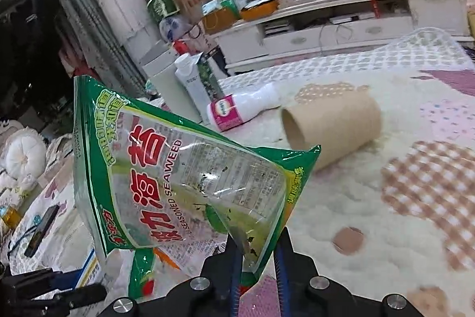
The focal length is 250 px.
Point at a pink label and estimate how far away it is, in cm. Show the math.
Position in the image: (226, 116)
Endpoints: (213, 119), (236, 108)
Span in pixels = sqrt((236 - 213)**2 + (119 - 108)**2) = 25 px
Real span ~ 3.9 cm
Distance from the camera = focal length * real span / span in pixels = 250 * 3.9 / 25 = 39.0 cm
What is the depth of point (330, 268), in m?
0.18
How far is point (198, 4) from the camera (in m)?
1.97
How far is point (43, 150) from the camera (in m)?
1.43
